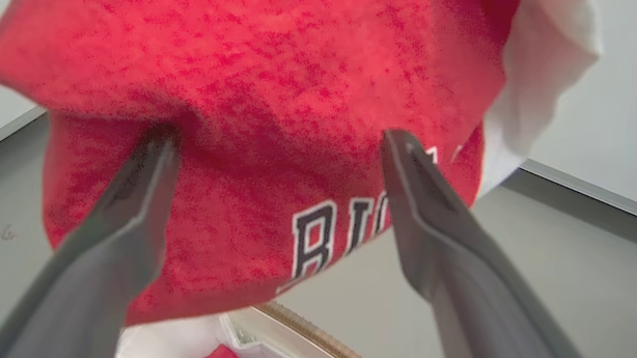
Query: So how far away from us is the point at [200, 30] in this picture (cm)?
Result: 9.1 cm
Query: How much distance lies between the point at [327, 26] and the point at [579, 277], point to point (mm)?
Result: 690 mm
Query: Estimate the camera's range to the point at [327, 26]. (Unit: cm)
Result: 10.3 cm
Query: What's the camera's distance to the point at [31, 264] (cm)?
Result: 58.3 cm
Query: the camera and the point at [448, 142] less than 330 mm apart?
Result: yes
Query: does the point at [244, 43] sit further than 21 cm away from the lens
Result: no
